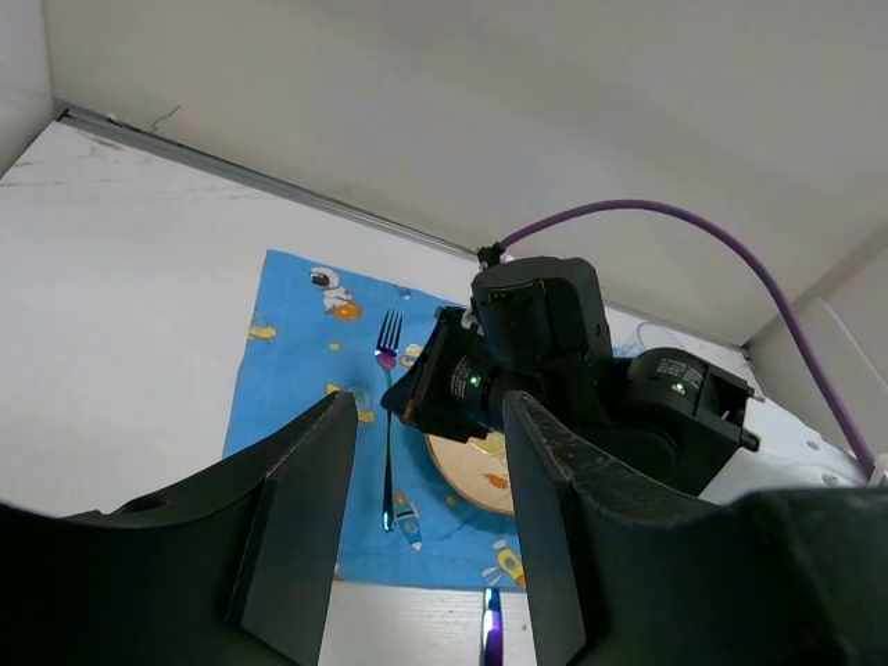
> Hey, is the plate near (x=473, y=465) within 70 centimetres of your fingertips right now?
yep
